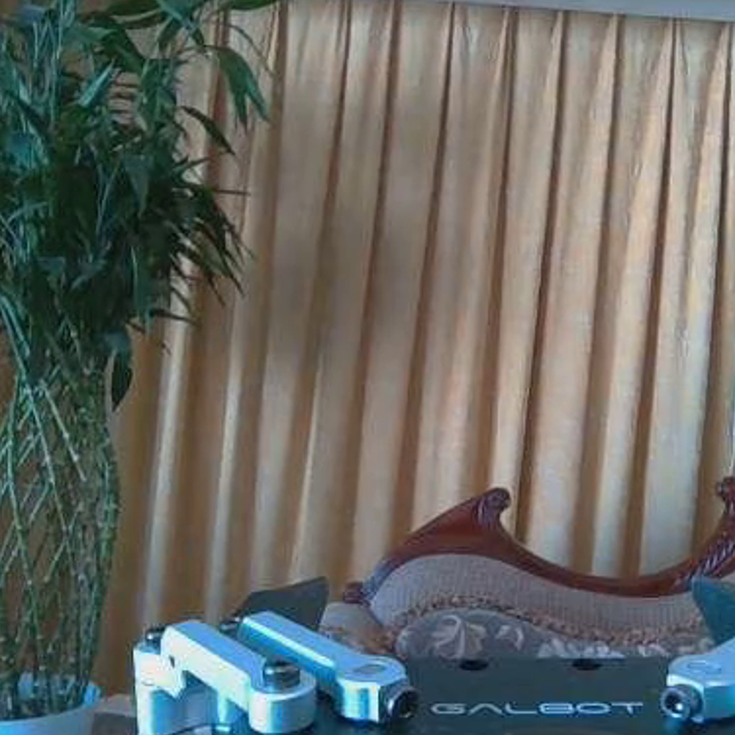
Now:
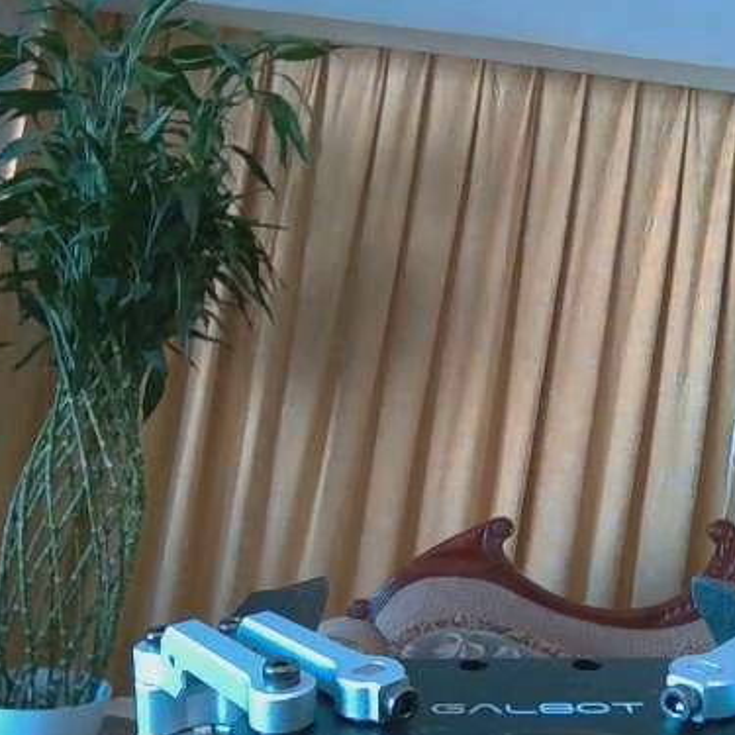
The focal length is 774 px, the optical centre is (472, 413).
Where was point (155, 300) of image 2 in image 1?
[112, 279]
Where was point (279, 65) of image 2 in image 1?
[234, 17]
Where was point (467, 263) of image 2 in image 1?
[448, 221]
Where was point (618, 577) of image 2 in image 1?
[624, 541]
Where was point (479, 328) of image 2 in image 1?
[464, 289]
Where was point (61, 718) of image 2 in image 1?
[46, 726]
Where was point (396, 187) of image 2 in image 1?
[368, 144]
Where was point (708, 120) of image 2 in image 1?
[695, 53]
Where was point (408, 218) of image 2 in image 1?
[382, 177]
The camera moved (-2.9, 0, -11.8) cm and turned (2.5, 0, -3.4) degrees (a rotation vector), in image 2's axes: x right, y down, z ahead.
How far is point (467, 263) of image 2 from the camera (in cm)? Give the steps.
In image 1: (448, 221)
Lens distortion: small
Without the rotation = (448, 221) rotated by (-2.5, 0, 3.4) degrees = (459, 255)
Shift in x = 459 - 467 = -8 px, too small to triangulate
Depth: about 254.3 cm
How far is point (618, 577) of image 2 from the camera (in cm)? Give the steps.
In image 1: (624, 541)
Lens distortion: small
Without the rotation = (624, 541) rotated by (-2.5, 0, 3.4) degrees = (616, 585)
Shift in y = 585 - 577 = 8 px, too small to triangulate
Depth: about 246.5 cm
